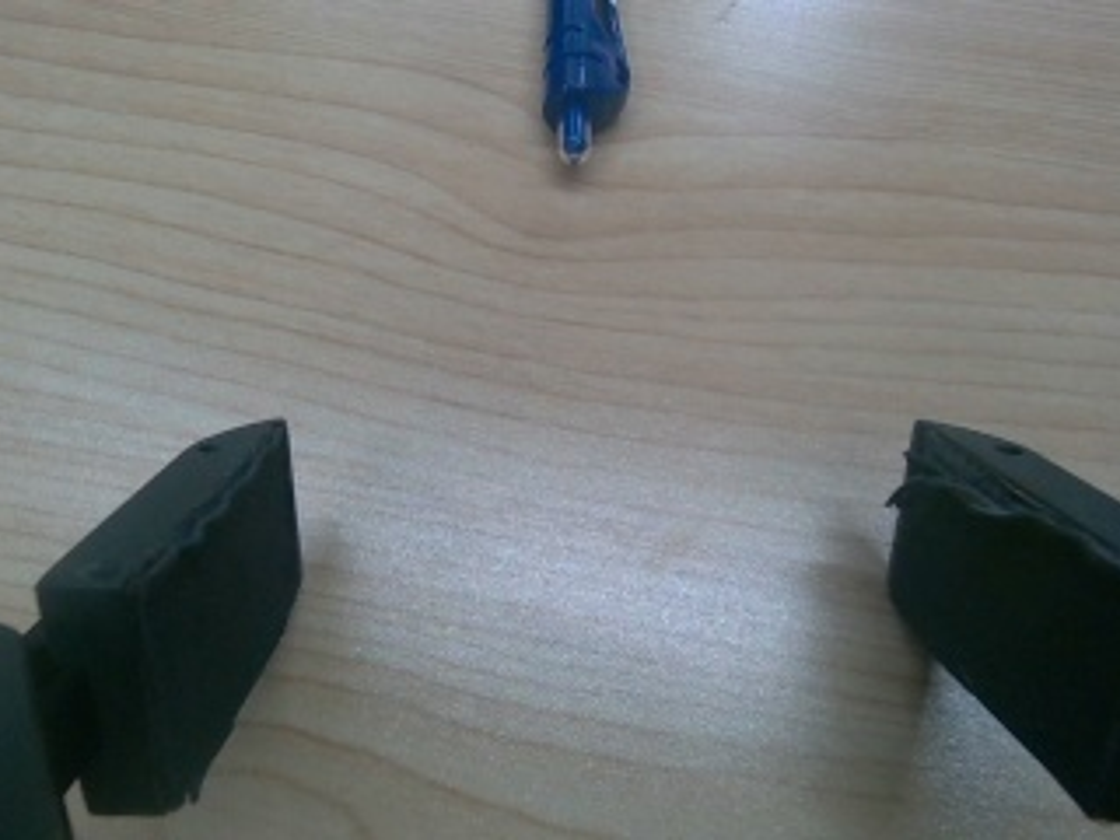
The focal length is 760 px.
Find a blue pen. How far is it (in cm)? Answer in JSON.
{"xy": [586, 75], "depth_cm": 13.9}
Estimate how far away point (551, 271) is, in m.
0.129
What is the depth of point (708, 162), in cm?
14.1
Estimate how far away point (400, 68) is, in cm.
15.4
